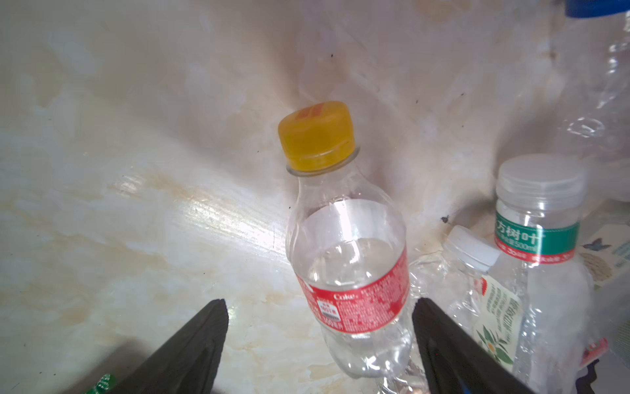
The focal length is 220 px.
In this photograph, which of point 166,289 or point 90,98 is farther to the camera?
point 166,289

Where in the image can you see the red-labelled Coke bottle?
[348,273]

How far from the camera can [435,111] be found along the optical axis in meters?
0.13

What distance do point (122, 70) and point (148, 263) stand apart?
0.334ft

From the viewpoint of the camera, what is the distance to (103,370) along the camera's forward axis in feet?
0.55

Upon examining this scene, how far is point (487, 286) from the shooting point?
0.604 ft

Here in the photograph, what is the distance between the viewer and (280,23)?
98 mm

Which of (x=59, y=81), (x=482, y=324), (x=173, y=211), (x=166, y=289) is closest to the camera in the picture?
(x=59, y=81)

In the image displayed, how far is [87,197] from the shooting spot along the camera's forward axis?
0.11 meters

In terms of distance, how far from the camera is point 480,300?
19.7 cm

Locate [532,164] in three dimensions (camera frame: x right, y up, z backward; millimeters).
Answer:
(137, 14, -140)

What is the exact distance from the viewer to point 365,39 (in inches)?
4.25

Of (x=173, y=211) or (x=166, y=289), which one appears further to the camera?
(x=166, y=289)

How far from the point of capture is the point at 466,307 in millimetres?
238

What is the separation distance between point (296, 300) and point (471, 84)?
184 mm

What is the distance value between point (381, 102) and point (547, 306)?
18.1 cm

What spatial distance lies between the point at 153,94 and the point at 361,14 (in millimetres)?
101

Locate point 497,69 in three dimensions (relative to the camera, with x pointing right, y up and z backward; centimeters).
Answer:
(10.5, 6.5, -12.8)
